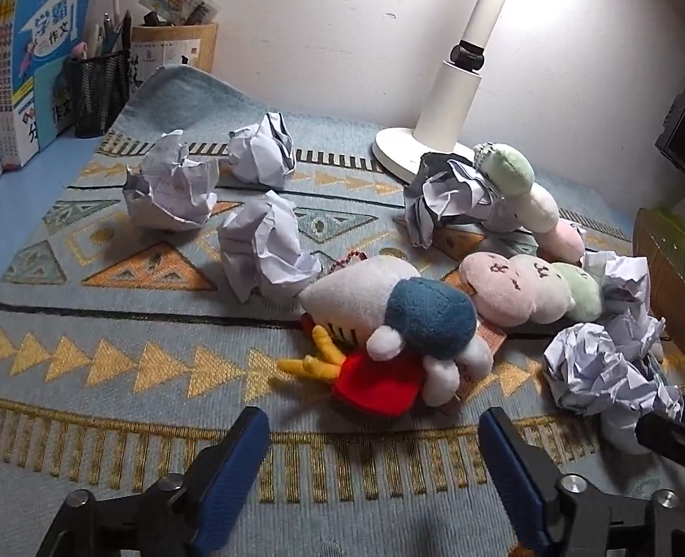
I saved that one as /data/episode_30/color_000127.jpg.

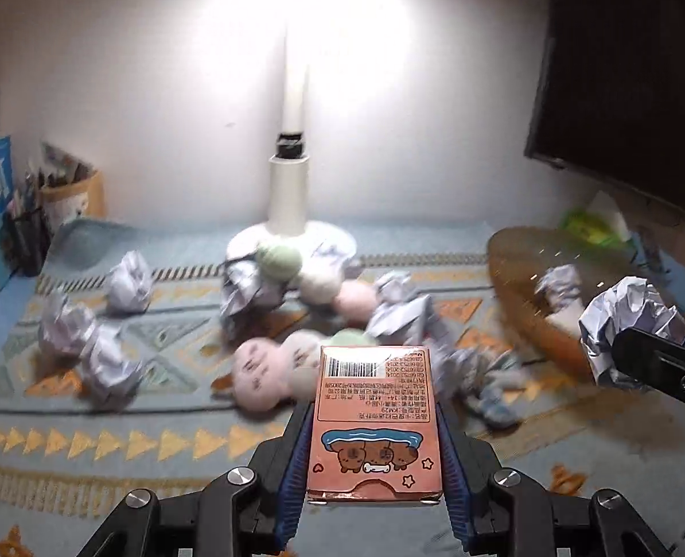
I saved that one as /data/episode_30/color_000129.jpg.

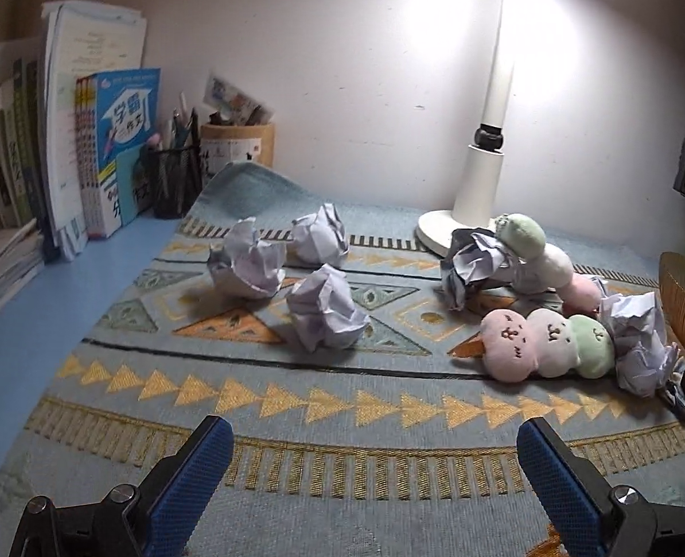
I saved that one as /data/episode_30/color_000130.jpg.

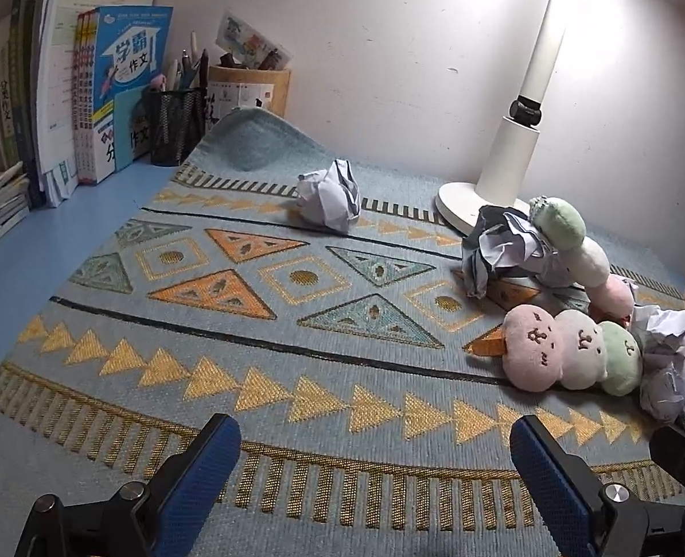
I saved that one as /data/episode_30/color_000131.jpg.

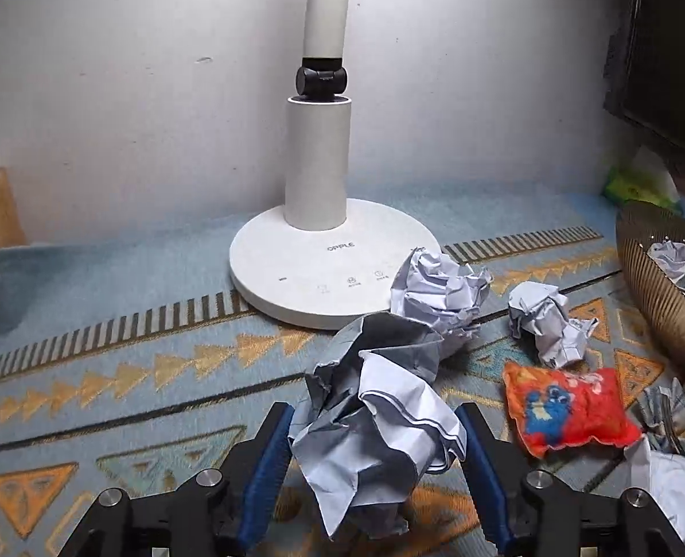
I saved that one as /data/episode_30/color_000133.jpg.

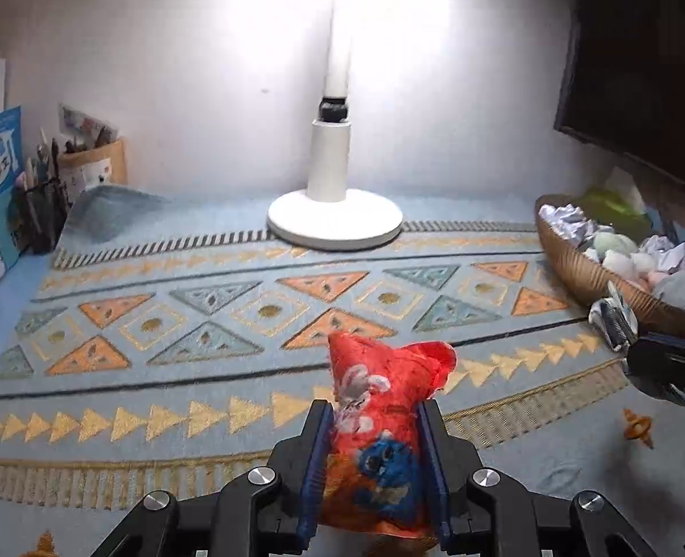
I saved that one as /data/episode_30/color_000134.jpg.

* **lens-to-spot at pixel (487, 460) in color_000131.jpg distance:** 138 millimetres
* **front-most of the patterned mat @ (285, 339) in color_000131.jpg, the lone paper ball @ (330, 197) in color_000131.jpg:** the patterned mat
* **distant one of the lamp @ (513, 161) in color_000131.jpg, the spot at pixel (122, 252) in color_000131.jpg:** the lamp @ (513, 161) in color_000131.jpg
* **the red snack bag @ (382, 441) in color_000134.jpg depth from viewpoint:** 86 millimetres
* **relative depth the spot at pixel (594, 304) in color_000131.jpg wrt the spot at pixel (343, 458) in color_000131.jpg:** 80 millimetres
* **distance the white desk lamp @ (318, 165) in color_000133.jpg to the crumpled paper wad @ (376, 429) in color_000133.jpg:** 197 millimetres
